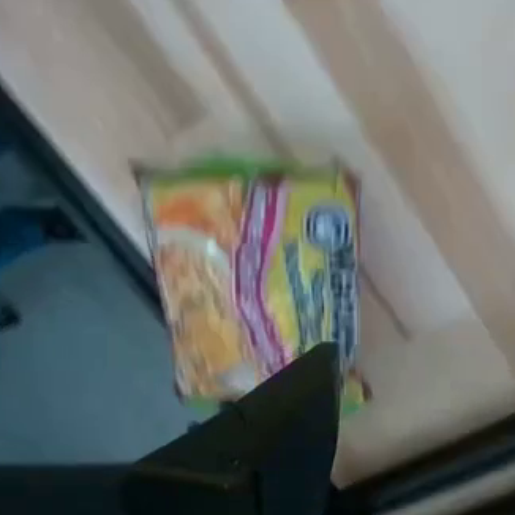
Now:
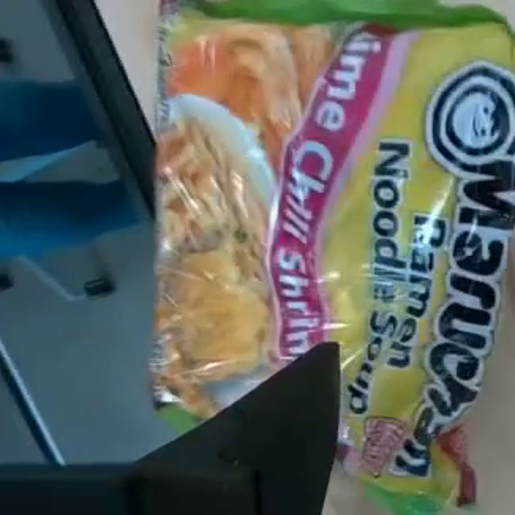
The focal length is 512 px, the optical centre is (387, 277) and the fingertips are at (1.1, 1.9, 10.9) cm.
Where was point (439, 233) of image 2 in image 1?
[322, 276]
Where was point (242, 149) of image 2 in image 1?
[208, 251]
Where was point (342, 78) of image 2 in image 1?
[256, 210]
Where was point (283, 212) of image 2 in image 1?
[238, 281]
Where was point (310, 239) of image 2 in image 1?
[257, 292]
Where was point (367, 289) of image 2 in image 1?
[293, 310]
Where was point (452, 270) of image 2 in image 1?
[332, 292]
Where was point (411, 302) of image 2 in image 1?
[316, 311]
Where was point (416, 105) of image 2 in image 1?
[297, 220]
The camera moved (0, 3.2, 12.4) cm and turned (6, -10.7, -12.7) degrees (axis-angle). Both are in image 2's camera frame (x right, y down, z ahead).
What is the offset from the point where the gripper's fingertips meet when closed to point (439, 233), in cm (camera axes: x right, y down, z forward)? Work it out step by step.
In image 1: (322, 276)
Lens distortion: small
With the camera's turn undone = (322, 276) rotated by (-6, 10.7, 12.7) degrees = (413, 326)
Parallax in y = 326 - 233 = 93 px
Pixels from centre = 326 - 277 = 49 px
Depth = (focal length × move down - pixels from centre × move ahead) / parallax = (512 × 3.2 - 49 × 12.4) / 93 = (1638.4 - 607.6) / 93 = 1030.8 / 93 = 11.1 cm
Right of the camera = (x - centre x) × depth / focal length = (439 - 387) × 11.1 / 512 = 1.1 cm
Down from the camera = (y - centre y) × depth / focal length = (233 - 277) × 11.1 / 512 = -1.0 cm
From the fingertips = (right, down, depth) - fingertips = (1.1, -1.0, 11.1) - (1.1, 1.9, 10.9) = (0.0, -2.9, 0.2) cm
Between the fingers? no
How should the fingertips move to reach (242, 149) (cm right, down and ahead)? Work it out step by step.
In image 1: (208, 251)
Lens distortion: small
With the camera's turn undone = (208, 251) rotated by (-6, 10.7, 12.7) degrees = (313, 278)
Parallax in y = 278 - 149 = 129 px
Pixels from centre = 278 - 277 = 1 px
Depth = (focal length × move down - pixels from centre × move ahead) / parallax = (512 × 3.2 - 1 × 12.4) / 129 = (1638.4 - 12.4) / 129 = 1626 / 129 = 12.6 cm
Right of the camera = (x - centre x) × depth / focal length = (242 - 387) × 12.6 / 512 = -3.6 cm
Down from the camera = (y - centre y) × depth / focal length = (149 - 277) × 12.6 / 512 = -3.1 cm
From the fingertips = (right, down, depth) - fingertips = (-3.6, -3.1, 12.6) - (1.1, 1.9, 10.9) = (-4.7, -5.0, 1.7) cm
Between the fingers? no
